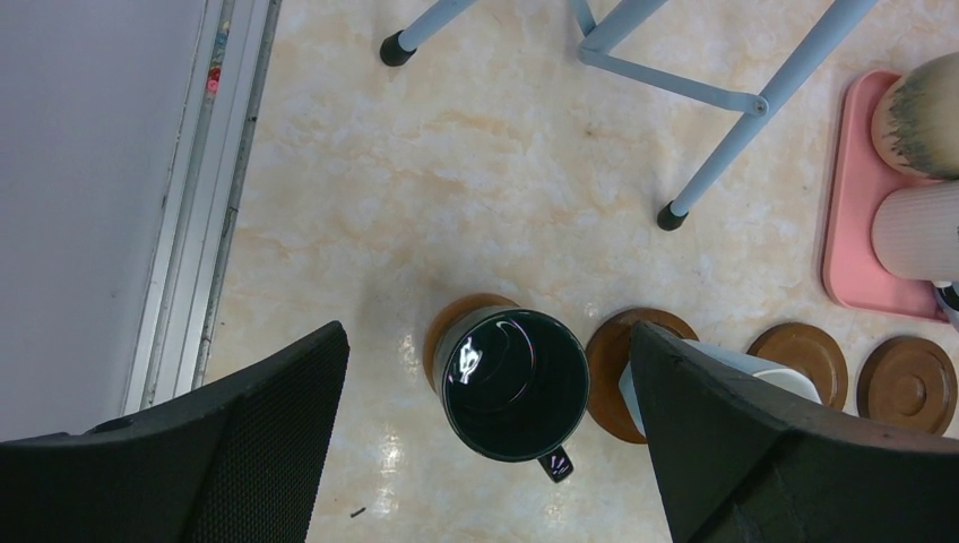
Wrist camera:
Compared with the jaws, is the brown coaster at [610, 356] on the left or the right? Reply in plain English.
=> For the brown coaster at [610, 356], it's right.
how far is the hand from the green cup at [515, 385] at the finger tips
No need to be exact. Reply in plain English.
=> The green cup at [515, 385] is 22cm away.
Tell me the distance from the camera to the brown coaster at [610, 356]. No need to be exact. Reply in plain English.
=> About 38cm from the camera.
